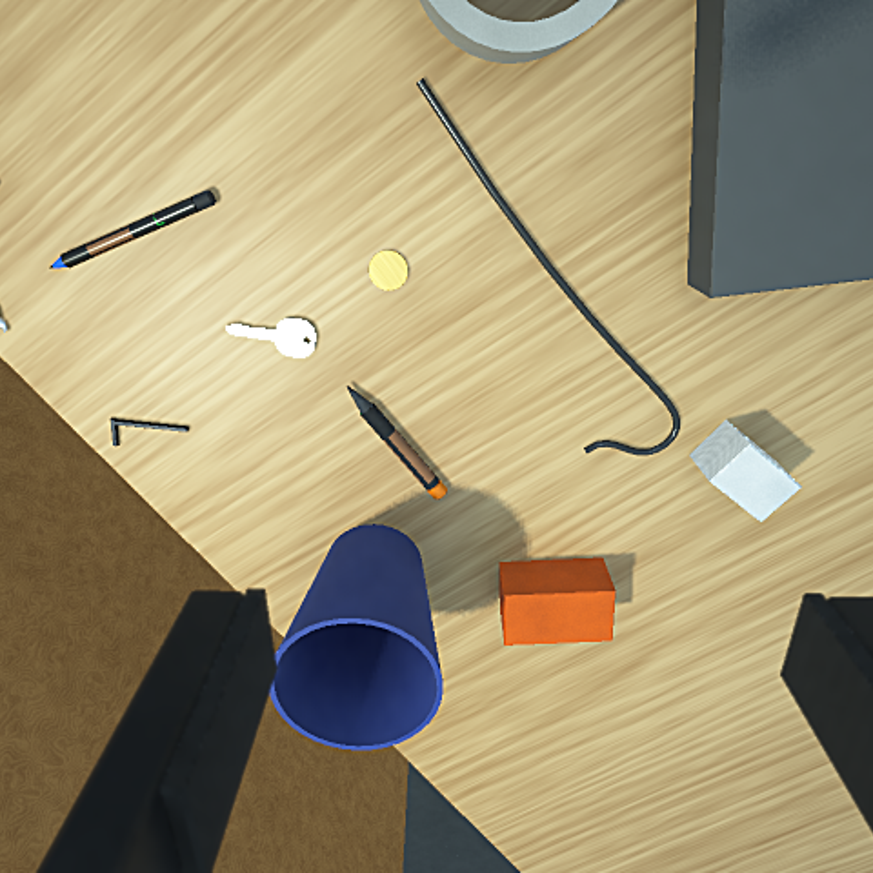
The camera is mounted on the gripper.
To bring the fingertips to the pen seen at (135,230), the gripper must move 17.2 centimetres left, 0.8 centimetres up and 28.1 centimetres forward.
The block seen at (744,471) lies to the gripper's right.
Measured from the fingertips in the gripper frame, the cup seen at (362,662) lies 6.2 centimetres left, 23.6 centimetres down and 23.3 centimetres forward.
To be in line with the coin seen at (388,270), the fingertips should slide 4.4 centimetres left.
